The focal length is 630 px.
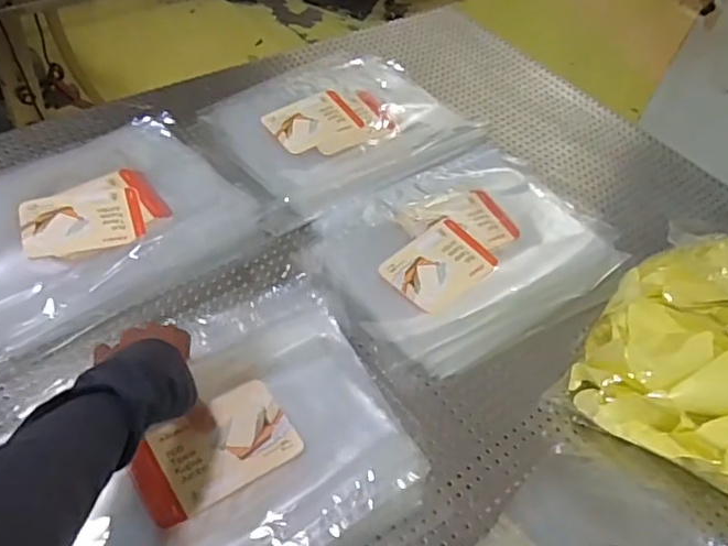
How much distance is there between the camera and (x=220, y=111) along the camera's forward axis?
90.2 centimetres

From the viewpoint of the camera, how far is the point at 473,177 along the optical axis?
831 millimetres

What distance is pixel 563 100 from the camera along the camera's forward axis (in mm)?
1062

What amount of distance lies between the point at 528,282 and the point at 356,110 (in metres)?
0.356

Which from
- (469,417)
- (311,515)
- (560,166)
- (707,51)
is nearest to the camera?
(311,515)

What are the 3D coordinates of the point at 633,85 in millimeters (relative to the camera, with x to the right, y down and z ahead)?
(1058, -737, 2500)

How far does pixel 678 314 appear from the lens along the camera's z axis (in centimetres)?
66.3

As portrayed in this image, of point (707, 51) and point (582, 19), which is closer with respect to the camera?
point (707, 51)

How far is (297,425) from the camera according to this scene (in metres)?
0.586

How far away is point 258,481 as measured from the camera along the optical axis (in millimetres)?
549

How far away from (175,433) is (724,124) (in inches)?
59.95

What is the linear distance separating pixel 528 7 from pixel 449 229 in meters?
2.222

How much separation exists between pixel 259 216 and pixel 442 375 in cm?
29.3

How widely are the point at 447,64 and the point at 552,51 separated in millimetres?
1830

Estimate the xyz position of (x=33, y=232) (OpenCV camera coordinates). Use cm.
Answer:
(-36.4, -4.4, 68.1)

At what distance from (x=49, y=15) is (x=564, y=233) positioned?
127.9 cm

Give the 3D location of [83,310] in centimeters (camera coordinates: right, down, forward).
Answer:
(-28.9, 3.9, 63.7)

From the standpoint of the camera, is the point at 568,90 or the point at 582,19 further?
the point at 582,19

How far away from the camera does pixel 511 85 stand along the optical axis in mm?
1066

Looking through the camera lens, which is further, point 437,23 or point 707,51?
point 707,51

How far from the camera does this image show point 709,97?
1546 millimetres

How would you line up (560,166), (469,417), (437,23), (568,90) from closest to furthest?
1. (469,417)
2. (560,166)
3. (568,90)
4. (437,23)

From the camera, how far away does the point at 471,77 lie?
3.483ft
